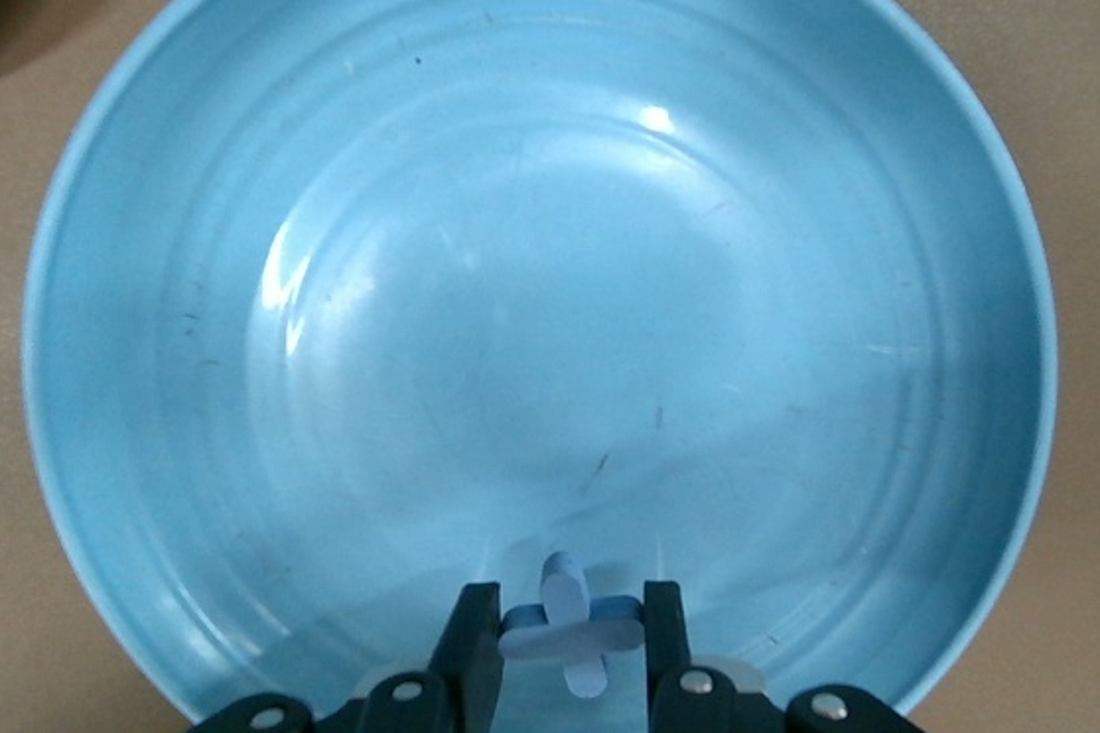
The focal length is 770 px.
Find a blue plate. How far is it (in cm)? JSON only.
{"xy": [539, 265], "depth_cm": 16.3}
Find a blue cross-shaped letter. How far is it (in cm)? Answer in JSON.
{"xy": [570, 625], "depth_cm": 15.0}
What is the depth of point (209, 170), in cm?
15.2
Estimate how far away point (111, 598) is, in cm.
15.4
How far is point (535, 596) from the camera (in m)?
0.176
